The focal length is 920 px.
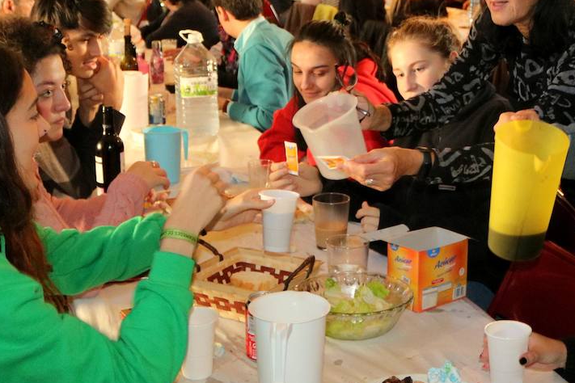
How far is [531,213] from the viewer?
1922 millimetres

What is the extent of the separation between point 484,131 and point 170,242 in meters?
1.43

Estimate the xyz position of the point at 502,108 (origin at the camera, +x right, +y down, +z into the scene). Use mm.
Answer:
(663, -255, 2771)

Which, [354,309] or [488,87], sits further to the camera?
[488,87]

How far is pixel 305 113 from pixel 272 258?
0.44 m

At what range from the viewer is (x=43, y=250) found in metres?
1.84

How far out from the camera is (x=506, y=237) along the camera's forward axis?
1.95 meters

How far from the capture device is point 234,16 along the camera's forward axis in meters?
4.85

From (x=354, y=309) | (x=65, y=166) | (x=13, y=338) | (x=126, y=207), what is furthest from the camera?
(x=65, y=166)

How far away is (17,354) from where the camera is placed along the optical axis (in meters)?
1.41

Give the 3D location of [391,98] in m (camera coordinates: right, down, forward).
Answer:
(0.43, -0.39, 3.78)

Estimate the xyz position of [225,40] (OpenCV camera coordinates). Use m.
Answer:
(-0.40, -0.97, 5.91)

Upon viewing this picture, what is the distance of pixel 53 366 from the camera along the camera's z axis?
1.42 metres

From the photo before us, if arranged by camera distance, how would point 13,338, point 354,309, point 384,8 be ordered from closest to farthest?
1. point 13,338
2. point 354,309
3. point 384,8

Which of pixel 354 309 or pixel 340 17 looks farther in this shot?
pixel 340 17

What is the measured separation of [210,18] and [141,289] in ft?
16.8

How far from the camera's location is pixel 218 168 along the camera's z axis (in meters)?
3.10

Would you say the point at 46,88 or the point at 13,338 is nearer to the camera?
the point at 13,338

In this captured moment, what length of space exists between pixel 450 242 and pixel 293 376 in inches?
25.7

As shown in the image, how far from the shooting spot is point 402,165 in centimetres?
229

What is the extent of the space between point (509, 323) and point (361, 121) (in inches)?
46.8

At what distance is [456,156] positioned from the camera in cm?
234

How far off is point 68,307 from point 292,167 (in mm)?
902
